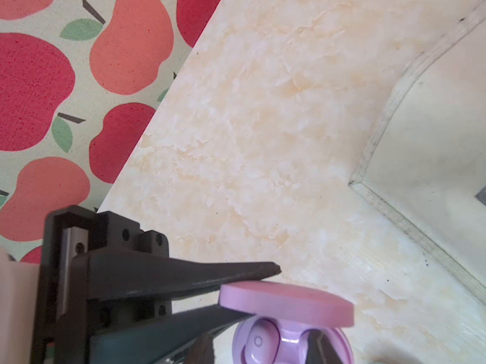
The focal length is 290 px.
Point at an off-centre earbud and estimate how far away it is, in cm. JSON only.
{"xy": [262, 344], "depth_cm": 12.2}
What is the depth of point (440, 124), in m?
0.224
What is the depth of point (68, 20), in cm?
45.9
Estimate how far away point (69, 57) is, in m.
0.482
